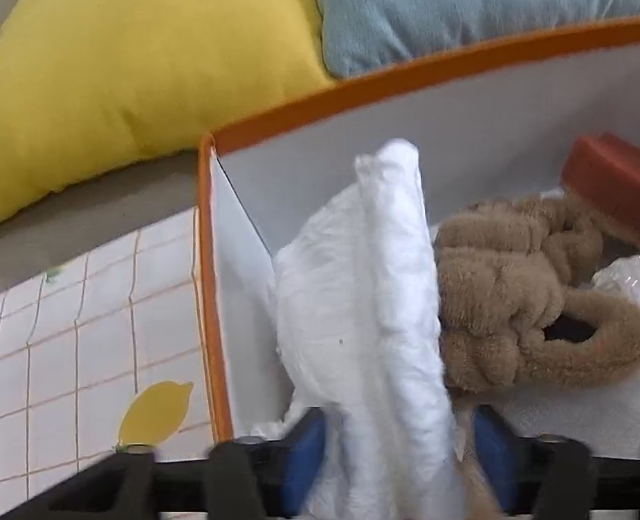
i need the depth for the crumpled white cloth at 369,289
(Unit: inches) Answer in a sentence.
From the look of it, the crumpled white cloth at 369,289 is 5.7 inches from the camera.
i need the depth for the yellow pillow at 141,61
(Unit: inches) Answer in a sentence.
From the look of it, the yellow pillow at 141,61 is 14.2 inches from the camera.
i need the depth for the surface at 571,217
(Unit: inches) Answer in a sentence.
From the look of it, the surface at 571,217 is 8.8 inches from the camera.
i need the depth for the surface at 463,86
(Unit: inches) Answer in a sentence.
From the look of it, the surface at 463,86 is 9.0 inches from the camera.
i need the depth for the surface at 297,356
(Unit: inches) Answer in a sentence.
From the look of it, the surface at 297,356 is 5.9 inches from the camera.
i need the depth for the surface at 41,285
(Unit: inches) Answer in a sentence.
From the look of it, the surface at 41,285 is 15.1 inches from the camera.
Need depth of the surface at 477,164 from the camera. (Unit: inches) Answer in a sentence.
The surface at 477,164 has a depth from the camera of 10.5 inches.
